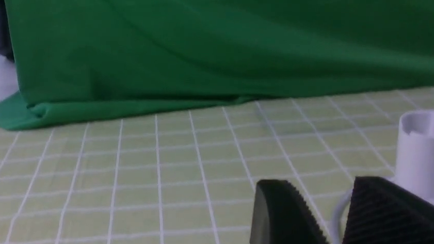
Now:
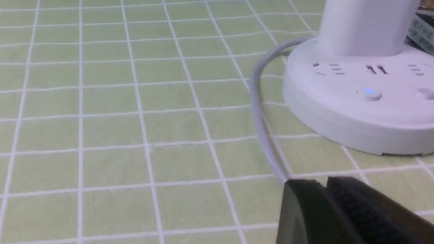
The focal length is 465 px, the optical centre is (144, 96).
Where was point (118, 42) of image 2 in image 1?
[195, 183]
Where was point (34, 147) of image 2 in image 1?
out of view
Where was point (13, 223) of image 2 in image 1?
out of view
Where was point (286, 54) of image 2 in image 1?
hidden
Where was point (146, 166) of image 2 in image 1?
out of view
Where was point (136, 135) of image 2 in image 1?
out of view
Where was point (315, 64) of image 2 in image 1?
hidden
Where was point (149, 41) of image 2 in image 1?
[224, 182]
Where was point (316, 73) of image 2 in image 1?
hidden
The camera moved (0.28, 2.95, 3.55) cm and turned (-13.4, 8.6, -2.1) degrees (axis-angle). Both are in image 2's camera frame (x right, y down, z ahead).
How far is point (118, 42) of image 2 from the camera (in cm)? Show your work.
Same point in image 1: (195, 183)
Lens distortion: small
With the camera's turn undone = (195, 183) rotated by (13.4, -8.6, 2.1) degrees = (123, 73)
Parallax in y = 73 − 42 = 31 px
Pixels from centre = 73 − 96 = -23 px
Depth = (focal length × move down − pixels from centre × move ahead) / parallax = (465 × 2.95 − (-23) × 3.55) / 31 = (1371.75 − (-81.65)) / 31 = 1453.4 / 31 = 46.9 cm
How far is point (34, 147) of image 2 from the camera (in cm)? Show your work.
Same point in image 1: out of view, so can't triangulate
Depth by eye ≈ 33.7 cm
